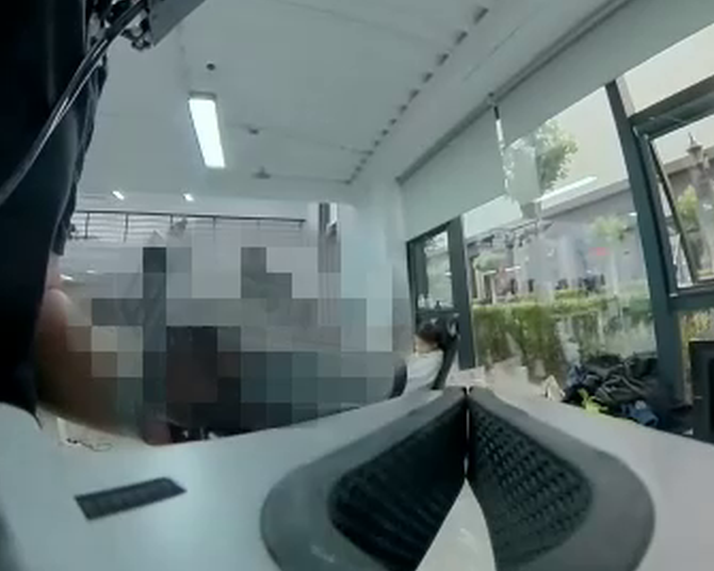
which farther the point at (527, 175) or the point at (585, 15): the point at (527, 175)
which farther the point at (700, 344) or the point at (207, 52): the point at (207, 52)
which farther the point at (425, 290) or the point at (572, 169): the point at (425, 290)
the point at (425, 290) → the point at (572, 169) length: 1.99 meters
